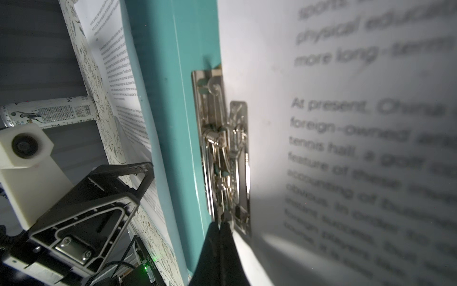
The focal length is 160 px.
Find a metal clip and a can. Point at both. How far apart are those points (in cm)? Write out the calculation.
Metal clip: at (222, 130), depth ≈ 7.7 cm
Can: at (69, 110), depth ≈ 36.1 cm
Gap in the image plane ≈ 34.6 cm
Depth gap = 36.1 - 7.7 = 28.4 cm
Total distance = sqrt(gap in the image plane^2 + depth gap^2) = sqrt(34.6^2 + 28.4^2) = 44.8 cm
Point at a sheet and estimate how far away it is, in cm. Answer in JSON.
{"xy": [340, 72], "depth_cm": 4.2}
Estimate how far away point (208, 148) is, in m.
0.085
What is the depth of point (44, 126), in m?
0.344
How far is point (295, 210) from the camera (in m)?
0.061
